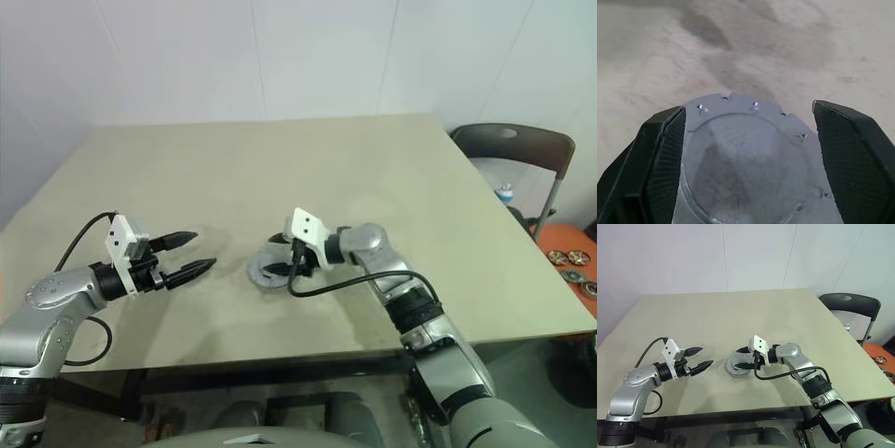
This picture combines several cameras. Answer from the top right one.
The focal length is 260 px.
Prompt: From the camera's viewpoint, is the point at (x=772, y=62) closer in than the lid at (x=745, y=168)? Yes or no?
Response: no

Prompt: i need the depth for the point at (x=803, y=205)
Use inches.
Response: 4.4

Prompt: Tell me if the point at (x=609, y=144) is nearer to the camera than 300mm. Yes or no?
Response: yes

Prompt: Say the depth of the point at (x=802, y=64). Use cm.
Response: 20.0

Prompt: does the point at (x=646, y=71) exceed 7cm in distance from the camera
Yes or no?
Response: yes

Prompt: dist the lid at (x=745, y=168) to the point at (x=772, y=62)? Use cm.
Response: 10.0

